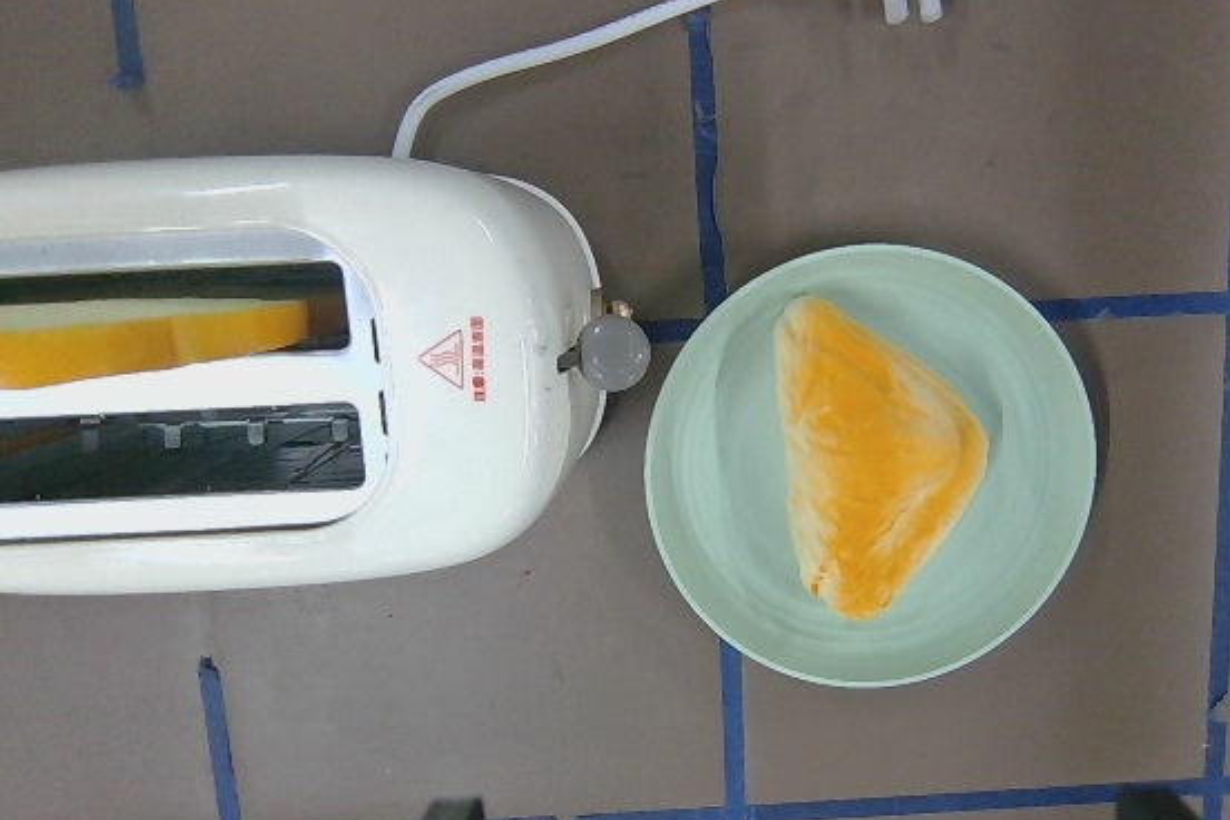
Moving the toaster toward the plate @ (716, 475): is that a move to the left or to the right in this view?
right
What depth direction, closer to the camera or farther from it, takes the toaster to the plate @ (716, 475)?
farther
Quick check: is the plate @ (716, 475) too wide for fingers that open to 500 mm? (yes/no)
No.
